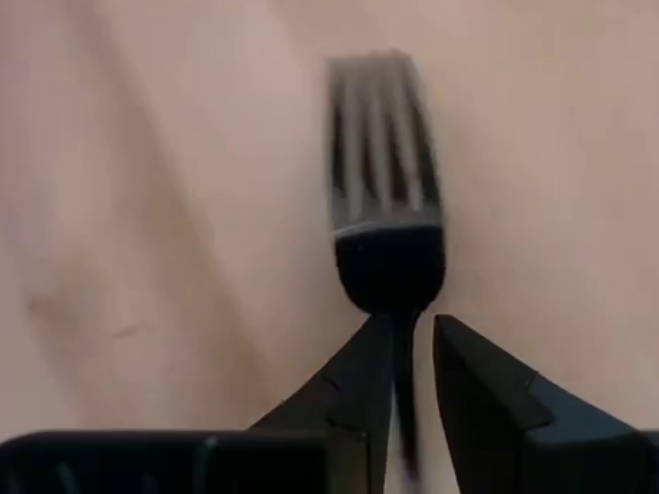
Tell me how far into the scene the spot at (117, 178) sits, measured from the camera. Report lengths in cm.
11.4
Would you say the dark grey fork at (384, 162) lies more than 7.6 centimeters from where the camera is? Reply YES or NO.
YES
For this image, determine the depth of the spot at (125, 323). Report lengths in cm.
11.2
Estimate the distance that separates the dark grey fork at (384, 162) and the spot at (365, 356). Report lengths in cm.
4.2
